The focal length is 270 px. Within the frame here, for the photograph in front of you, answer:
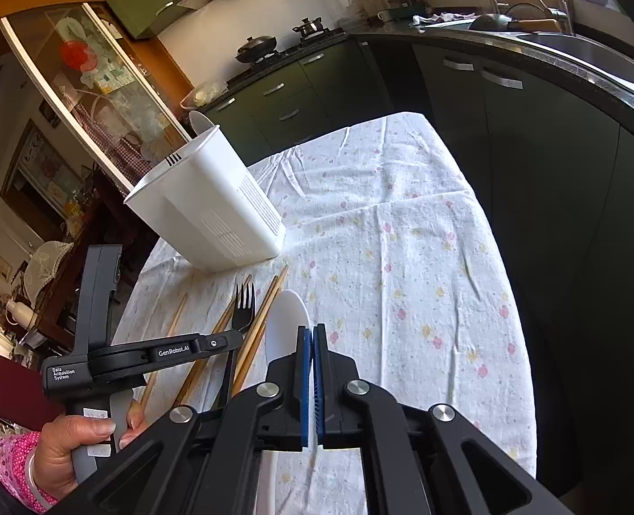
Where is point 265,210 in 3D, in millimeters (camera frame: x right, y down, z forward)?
(-58, -54, 304)

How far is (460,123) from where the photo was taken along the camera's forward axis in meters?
0.72

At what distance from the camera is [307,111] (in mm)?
1708

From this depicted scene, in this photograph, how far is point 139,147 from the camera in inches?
45.93

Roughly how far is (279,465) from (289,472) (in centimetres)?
1.1

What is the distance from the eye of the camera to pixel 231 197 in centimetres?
25.5

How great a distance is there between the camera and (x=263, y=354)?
0.24 meters

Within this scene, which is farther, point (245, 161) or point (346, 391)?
point (245, 161)

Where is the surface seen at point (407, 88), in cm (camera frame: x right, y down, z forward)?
(42.3, -77.9, 104.3)

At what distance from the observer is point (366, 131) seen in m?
0.43

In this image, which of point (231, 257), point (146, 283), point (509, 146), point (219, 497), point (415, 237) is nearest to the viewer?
point (219, 497)

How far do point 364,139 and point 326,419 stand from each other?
43.0 cm

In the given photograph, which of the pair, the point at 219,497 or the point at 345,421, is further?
the point at 345,421

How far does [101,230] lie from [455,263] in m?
2.41

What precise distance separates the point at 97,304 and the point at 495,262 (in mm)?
305

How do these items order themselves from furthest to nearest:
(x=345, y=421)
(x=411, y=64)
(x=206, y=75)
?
(x=206, y=75)
(x=411, y=64)
(x=345, y=421)

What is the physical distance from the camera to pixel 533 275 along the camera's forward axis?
0.59 meters

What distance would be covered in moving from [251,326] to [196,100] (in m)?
1.92

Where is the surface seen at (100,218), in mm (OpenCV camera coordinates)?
(-1750, -340, 1713)

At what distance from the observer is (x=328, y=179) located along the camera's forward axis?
38.3 cm

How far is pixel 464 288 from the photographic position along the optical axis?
0.652ft

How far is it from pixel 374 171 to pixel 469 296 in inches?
8.48

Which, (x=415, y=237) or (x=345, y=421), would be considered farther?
(x=415, y=237)
